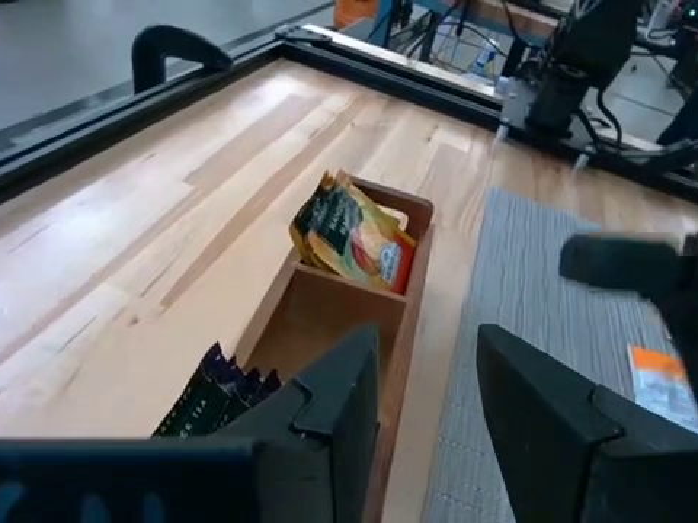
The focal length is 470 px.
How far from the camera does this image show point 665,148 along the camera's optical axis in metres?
0.56

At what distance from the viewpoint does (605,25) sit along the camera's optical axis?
0.48m

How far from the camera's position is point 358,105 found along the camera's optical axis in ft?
1.91

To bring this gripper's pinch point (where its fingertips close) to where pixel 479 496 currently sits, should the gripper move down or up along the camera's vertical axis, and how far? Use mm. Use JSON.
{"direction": "down", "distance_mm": 98}

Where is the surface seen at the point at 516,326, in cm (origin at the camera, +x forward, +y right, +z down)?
(32.9, 12.1, 4.7)

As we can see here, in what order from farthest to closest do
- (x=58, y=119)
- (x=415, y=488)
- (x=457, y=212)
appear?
1. (x=58, y=119)
2. (x=457, y=212)
3. (x=415, y=488)

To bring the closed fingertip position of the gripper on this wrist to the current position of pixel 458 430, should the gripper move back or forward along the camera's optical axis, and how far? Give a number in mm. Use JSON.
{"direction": "forward", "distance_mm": 148}

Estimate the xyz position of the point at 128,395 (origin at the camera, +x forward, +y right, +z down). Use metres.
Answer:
(0.244, -0.109, 0.067)

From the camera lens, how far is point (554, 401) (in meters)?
0.07

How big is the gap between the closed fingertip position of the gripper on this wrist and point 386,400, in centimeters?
12.4

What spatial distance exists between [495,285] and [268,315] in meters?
0.19

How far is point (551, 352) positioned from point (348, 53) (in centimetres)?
53.1

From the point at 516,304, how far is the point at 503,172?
0.22m

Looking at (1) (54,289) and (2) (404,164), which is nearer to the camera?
(1) (54,289)

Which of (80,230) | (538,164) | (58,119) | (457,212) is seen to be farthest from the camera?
(58,119)

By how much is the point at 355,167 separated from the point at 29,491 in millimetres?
442

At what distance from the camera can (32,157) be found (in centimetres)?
35.1

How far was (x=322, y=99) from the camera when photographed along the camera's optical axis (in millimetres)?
573

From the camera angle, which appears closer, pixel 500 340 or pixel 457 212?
pixel 500 340

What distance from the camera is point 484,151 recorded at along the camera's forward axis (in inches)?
21.70

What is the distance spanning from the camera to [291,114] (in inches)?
20.80

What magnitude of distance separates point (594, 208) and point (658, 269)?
1.079 ft

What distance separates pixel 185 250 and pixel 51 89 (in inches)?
98.45

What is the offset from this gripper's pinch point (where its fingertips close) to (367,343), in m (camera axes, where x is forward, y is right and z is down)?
(-0.016, -0.017, -0.004)

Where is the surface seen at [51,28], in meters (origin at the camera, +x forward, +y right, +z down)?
(2.845, -1.682, -1.329)

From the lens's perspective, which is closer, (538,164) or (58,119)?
(538,164)

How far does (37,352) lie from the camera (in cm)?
25.4
